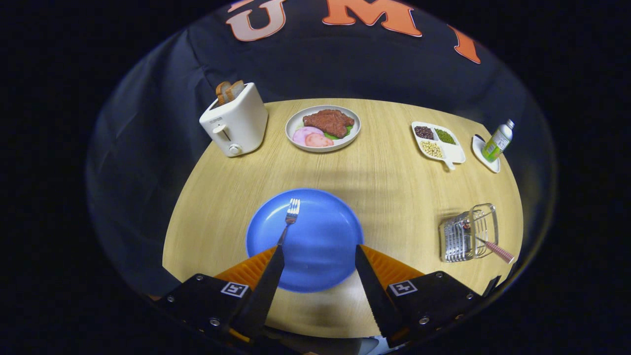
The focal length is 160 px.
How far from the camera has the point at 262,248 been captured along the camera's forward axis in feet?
0.844

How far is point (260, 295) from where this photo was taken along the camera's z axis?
6.9 cm

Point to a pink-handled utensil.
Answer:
(497,250)

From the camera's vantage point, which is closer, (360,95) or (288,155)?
(288,155)

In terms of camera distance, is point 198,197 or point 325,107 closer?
point 198,197

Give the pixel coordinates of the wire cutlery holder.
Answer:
[467, 236]

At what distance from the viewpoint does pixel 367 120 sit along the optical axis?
44.0 centimetres

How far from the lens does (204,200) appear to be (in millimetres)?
341

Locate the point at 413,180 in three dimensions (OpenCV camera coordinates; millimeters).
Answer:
(205, -8, 308)

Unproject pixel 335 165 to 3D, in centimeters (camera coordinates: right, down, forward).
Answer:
(3.7, -4.7, 35.6)

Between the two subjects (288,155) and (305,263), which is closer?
(305,263)

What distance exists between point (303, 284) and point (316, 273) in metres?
0.031

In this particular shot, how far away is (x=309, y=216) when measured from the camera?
0.287m

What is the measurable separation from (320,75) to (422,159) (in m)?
0.534

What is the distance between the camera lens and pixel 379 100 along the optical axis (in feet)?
1.669

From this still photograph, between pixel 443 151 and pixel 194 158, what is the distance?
3.841 ft

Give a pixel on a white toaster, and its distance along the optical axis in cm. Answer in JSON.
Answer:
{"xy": [235, 126], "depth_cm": 31.9}

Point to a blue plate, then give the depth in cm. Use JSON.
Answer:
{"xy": [327, 222], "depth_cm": 27.7}

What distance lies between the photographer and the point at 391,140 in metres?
0.381

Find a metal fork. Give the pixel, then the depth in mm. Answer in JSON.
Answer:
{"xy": [291, 215], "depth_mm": 289}

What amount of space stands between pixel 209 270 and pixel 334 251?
285 millimetres

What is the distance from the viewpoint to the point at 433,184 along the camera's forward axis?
0.964 feet

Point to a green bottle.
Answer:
[498,140]
